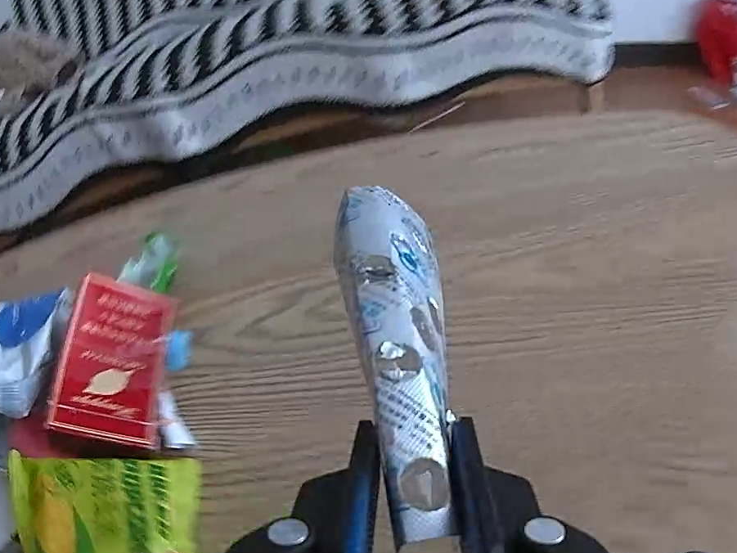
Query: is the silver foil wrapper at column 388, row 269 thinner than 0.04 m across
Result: yes
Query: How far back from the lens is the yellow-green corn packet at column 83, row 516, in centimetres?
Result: 15.6 cm
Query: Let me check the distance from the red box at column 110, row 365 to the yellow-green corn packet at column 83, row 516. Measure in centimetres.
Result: 7.8 cm
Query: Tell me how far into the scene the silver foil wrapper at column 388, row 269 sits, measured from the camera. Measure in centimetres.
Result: 12.5 cm
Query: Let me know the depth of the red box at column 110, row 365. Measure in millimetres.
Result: 208 mm
